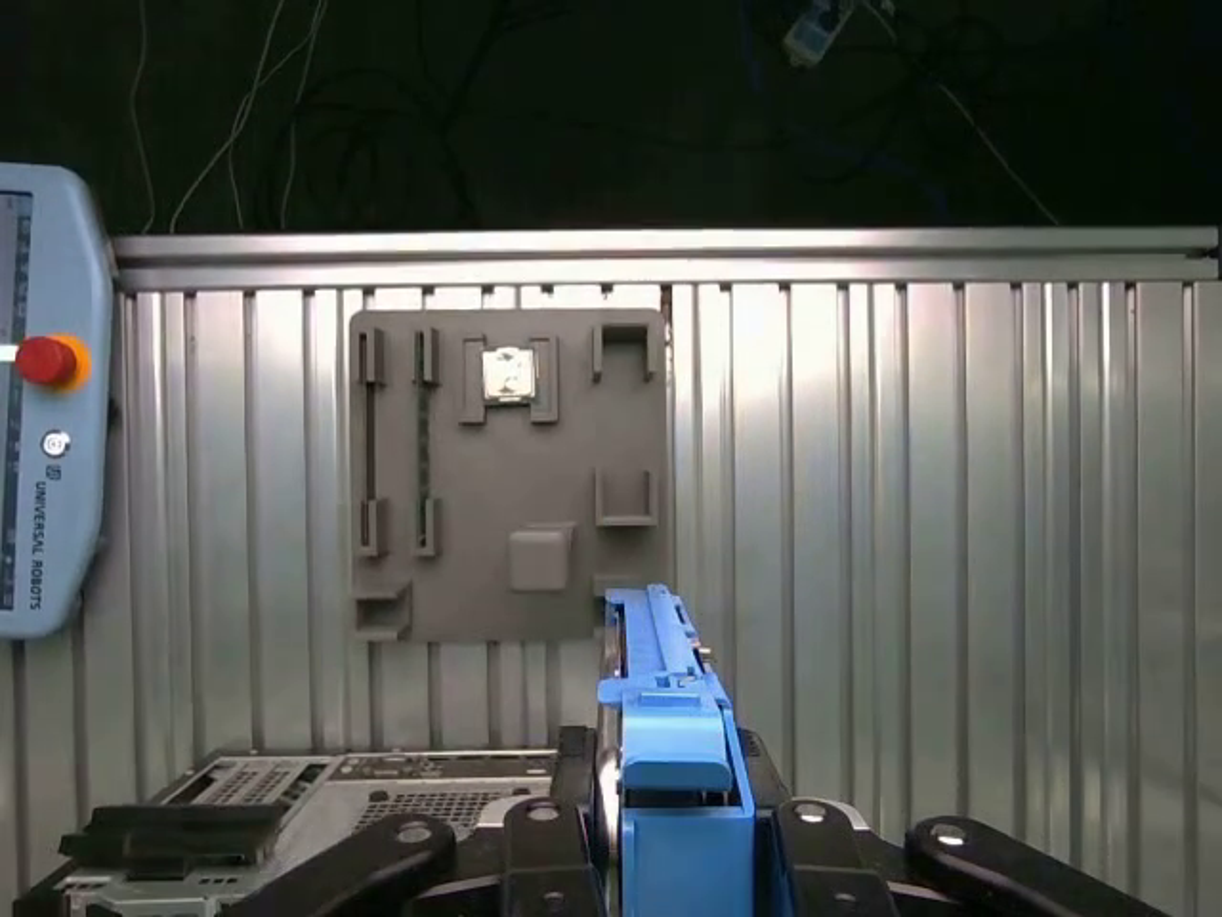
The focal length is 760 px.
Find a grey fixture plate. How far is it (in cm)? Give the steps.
Location: (506, 480)
Edge pixels: (508, 311), (512, 640)
Apparent span = sqrt((512 - 508)^2 + (640 - 311)^2) = 329 px
Real span: about 21.8 cm
Distance from the camera = focal length * real span / apparent span = 760 * 21.8 / 329 = 50.4 cm
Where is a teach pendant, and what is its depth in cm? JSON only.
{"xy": [39, 383], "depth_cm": 44.8}
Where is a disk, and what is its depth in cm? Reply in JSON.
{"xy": [659, 709], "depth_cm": 13.1}
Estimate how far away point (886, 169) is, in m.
1.35
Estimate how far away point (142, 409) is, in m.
0.50
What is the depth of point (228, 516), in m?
0.51
